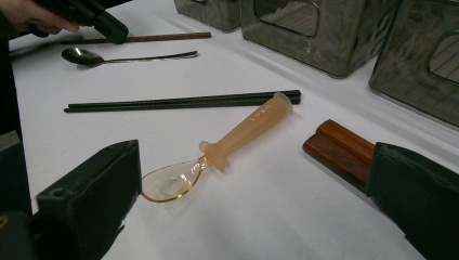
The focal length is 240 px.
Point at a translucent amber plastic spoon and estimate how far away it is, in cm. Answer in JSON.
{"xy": [168, 182], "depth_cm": 16.8}
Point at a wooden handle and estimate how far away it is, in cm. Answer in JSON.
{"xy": [337, 147], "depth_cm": 15.6}
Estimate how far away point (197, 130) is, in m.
0.201
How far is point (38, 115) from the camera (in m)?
0.253
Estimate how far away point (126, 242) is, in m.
0.143
